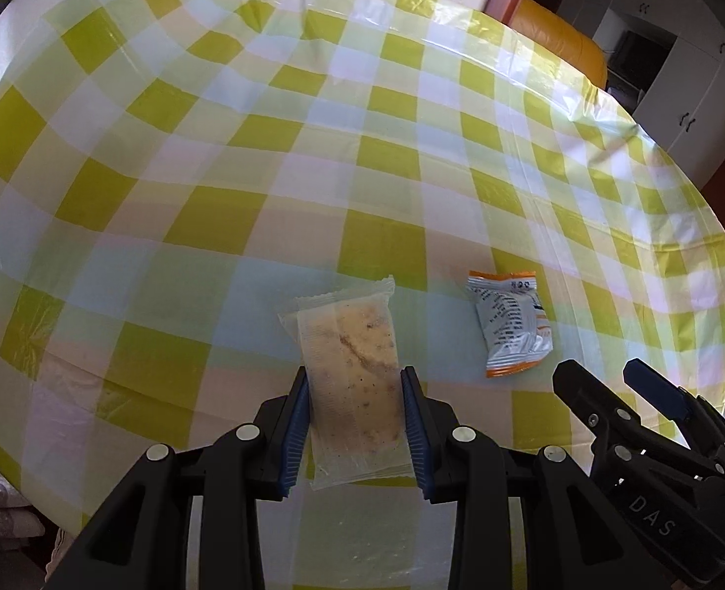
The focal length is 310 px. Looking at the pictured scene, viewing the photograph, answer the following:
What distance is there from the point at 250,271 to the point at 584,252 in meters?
0.32

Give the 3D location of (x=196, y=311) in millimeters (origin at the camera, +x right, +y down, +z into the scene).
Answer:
(-88, 9, 146)

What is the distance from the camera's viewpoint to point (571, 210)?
0.30 m

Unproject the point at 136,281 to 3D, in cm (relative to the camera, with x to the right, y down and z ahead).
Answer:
(-13.3, -0.9, 14.4)

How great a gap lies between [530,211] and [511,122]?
0.17 m

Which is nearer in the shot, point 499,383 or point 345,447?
point 345,447

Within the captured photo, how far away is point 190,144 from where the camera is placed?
0.21 meters

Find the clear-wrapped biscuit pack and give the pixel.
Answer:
(350,377)

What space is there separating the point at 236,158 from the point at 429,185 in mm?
162

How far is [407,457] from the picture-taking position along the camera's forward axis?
0.332ft

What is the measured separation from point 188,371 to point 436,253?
0.552ft

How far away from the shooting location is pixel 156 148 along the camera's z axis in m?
0.19

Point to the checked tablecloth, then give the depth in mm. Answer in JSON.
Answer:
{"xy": [207, 169], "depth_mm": 200}

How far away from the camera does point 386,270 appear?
0.19 meters

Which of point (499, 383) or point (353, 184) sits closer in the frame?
point (499, 383)

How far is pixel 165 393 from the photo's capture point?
0.395 ft

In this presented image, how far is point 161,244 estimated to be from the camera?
0.16 metres

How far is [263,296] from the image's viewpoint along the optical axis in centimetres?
15.9

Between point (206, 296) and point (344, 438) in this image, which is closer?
point (344, 438)
